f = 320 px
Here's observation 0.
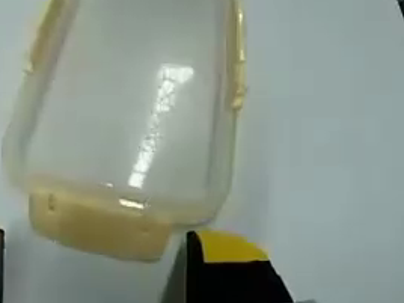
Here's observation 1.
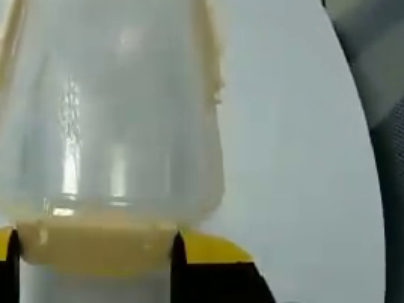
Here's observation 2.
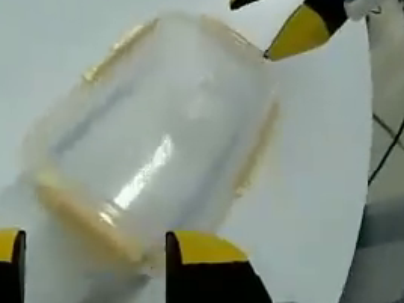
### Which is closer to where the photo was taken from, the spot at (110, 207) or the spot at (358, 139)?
the spot at (110, 207)

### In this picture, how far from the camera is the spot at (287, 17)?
about 439 mm

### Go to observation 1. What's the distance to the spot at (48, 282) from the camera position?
about 172 mm

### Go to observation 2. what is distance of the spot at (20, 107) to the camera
about 209 mm

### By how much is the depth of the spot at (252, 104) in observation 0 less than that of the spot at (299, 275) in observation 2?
81 mm

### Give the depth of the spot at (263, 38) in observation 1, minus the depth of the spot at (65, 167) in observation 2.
69 mm

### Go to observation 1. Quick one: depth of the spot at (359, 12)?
about 286 mm

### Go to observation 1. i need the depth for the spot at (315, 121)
about 257 mm

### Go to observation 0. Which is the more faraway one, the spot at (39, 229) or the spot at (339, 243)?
the spot at (339, 243)

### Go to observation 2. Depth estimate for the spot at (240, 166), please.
about 274 mm

